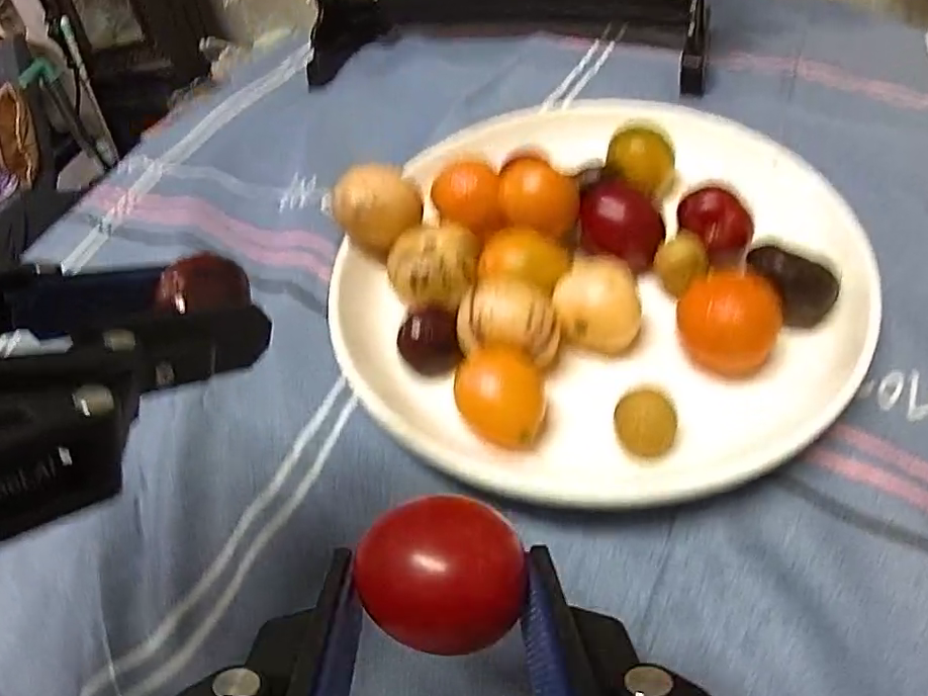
If the image were flipped so that up becomes down, which side of the maroon fruit at 198,282 would the red tomato at 441,574 be on, right or left? -> Right
If the image is read out row by row starting from the top, is the maroon fruit at 198,282 reached after the red tomato at 441,574? -> No
Which direction, right or left from the camera's perspective, does the red tomato at 441,574 travel if someone pushes it directly toward the maroon fruit at 198,282? -> Left
Which of the maroon fruit at 198,282 or the red tomato at 441,574 leaves more empty space between itself and the top of the image? -> The red tomato
